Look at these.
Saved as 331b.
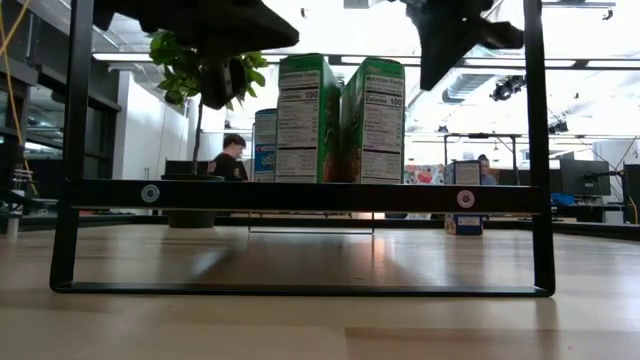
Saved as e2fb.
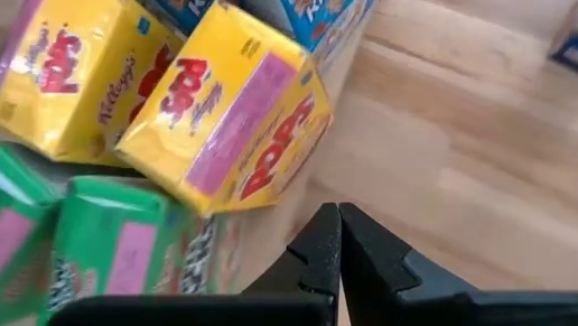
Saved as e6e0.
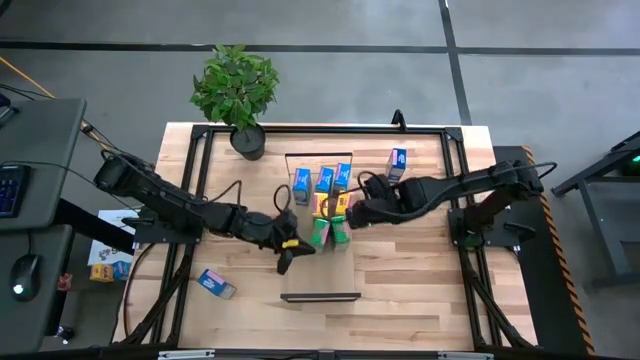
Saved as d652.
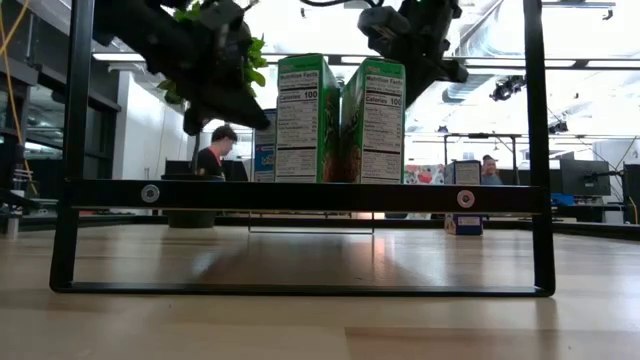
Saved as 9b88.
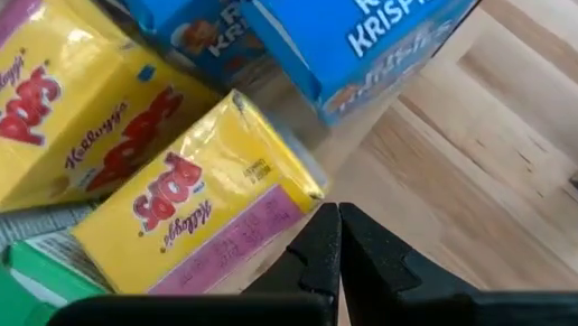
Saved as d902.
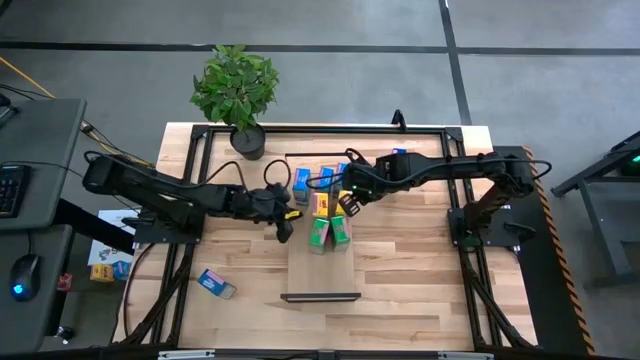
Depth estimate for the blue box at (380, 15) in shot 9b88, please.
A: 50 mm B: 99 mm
B

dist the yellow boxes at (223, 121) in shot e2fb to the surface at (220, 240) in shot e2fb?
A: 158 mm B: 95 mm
B

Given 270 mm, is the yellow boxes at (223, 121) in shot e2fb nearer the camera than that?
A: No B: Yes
B

